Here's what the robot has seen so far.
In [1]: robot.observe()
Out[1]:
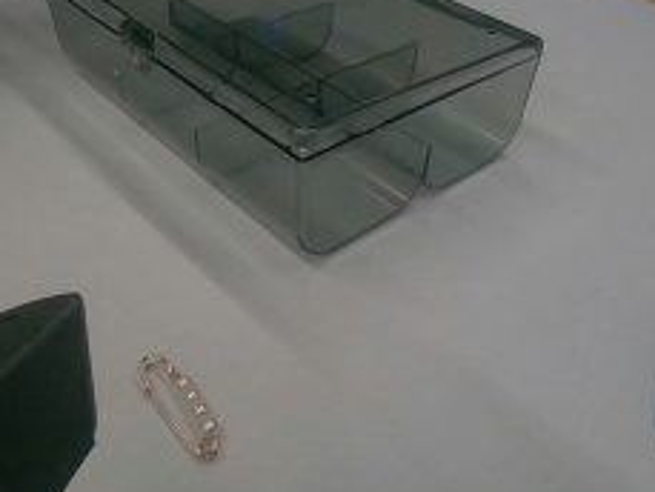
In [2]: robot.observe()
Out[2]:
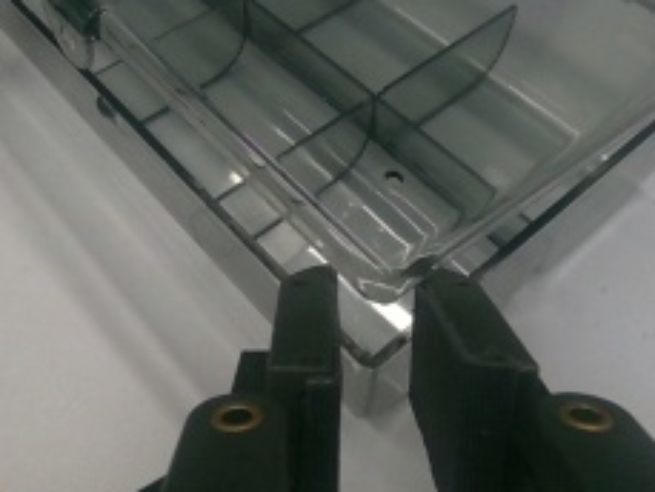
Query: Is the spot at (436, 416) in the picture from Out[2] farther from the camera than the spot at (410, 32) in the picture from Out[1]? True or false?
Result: False.
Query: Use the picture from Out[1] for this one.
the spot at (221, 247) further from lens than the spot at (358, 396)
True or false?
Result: True.
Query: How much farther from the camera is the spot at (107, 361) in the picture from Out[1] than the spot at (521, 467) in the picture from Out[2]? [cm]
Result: 10.7
